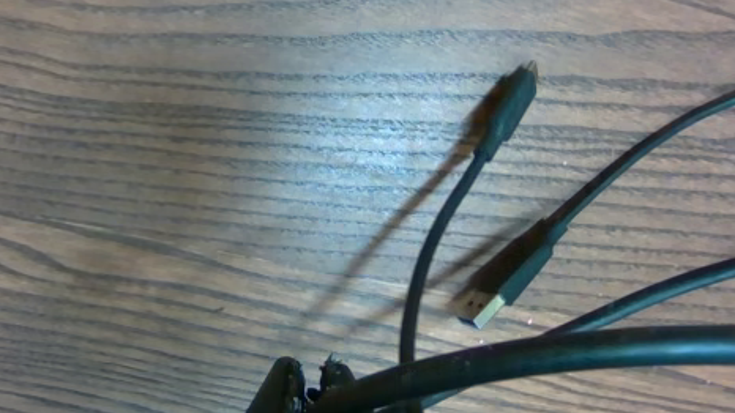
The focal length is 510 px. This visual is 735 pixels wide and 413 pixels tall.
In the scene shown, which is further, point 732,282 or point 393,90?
point 732,282

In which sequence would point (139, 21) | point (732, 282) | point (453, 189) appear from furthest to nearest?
point (732, 282)
point (453, 189)
point (139, 21)

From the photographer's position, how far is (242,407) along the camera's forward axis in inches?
6.67

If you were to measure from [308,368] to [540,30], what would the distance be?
0.469 feet

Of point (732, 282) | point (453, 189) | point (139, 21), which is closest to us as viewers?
point (139, 21)

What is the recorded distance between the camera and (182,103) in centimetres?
16.1

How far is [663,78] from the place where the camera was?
198mm

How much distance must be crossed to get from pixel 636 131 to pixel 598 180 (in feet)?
0.08

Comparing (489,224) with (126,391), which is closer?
(126,391)

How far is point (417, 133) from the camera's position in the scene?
178mm

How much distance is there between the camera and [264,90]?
0.546ft

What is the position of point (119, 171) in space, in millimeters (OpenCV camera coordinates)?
(-80, -11, 157)

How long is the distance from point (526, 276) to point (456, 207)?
0.117ft

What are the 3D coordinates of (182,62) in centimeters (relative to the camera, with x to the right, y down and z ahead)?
(-6.0, -4.7, 16.0)

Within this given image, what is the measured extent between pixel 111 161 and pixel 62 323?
5.5cm

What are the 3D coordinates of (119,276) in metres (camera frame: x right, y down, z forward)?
(-0.080, 0.023, 0.159)

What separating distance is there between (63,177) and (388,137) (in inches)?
4.19

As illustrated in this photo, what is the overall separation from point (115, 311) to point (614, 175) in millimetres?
180

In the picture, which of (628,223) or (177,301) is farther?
(628,223)

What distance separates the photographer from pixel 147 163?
0.16 metres

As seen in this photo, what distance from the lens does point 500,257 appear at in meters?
0.19

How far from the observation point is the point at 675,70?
19.9 cm

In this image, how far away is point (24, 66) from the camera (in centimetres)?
15.0
